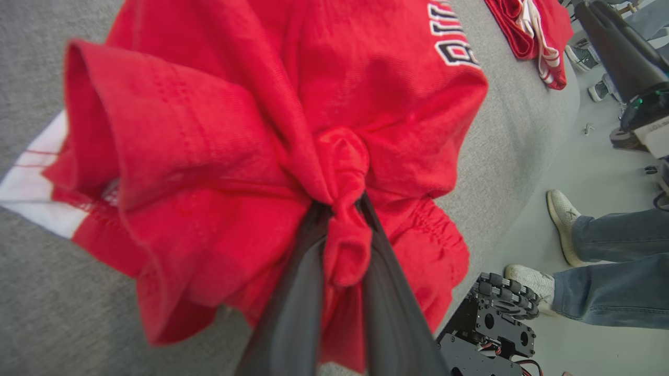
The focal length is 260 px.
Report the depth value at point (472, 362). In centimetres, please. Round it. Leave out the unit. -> 40
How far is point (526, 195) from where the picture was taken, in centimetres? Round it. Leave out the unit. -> 25
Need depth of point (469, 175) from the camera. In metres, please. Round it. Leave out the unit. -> 0.19
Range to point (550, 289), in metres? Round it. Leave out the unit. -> 0.66
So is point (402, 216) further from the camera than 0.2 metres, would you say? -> No
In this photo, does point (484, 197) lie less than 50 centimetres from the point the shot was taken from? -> Yes
